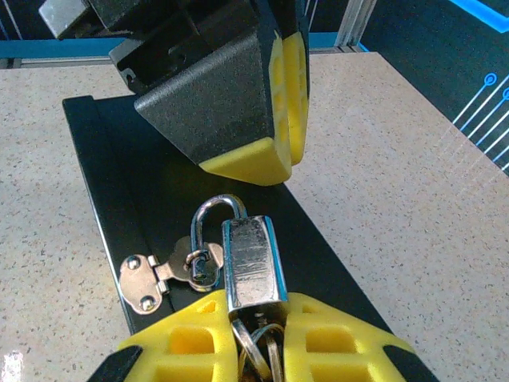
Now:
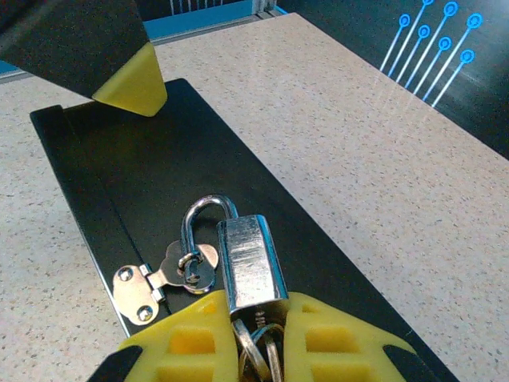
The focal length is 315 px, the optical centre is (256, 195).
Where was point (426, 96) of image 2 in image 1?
[498, 158]
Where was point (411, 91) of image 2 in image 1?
[482, 150]
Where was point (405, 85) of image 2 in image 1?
[476, 142]
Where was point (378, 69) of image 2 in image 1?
[451, 121]
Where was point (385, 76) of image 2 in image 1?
[457, 129]
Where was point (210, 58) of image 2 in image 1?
hidden
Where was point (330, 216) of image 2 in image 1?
[377, 252]
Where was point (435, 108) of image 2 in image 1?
[505, 172]
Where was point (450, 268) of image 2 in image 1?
[495, 337]
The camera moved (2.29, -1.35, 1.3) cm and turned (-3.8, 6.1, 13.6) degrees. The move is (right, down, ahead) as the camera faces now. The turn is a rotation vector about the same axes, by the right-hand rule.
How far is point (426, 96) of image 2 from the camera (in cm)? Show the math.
Match in image 1: (498, 158)
Lens distortion: small
Without the rotation = (498, 158) rotated by (3.8, -6.1, -13.6) degrees = (435, 91)
Disparity in x = 435 - 426 = 9 px, too small to triangulate
Depth by eye: about 49.4 cm
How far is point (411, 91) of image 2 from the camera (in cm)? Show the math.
Match in image 1: (482, 150)
Lens distortion: small
Without the rotation = (482, 150) rotated by (3.8, -6.1, -13.6) degrees = (420, 86)
Disparity in x = 420 - 411 = 9 px, too small to triangulate
Depth by eye: about 51.2 cm
